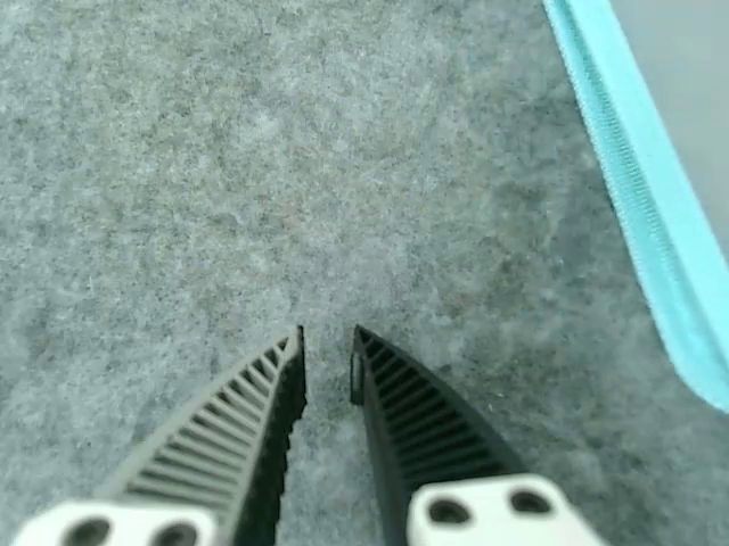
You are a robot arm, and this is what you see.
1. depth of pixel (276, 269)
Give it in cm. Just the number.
15.4
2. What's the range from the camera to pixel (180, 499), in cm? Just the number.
7.9
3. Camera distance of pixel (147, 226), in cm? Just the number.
15.8
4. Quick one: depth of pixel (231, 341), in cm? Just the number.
14.9
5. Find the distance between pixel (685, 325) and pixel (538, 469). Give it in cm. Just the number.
5.7
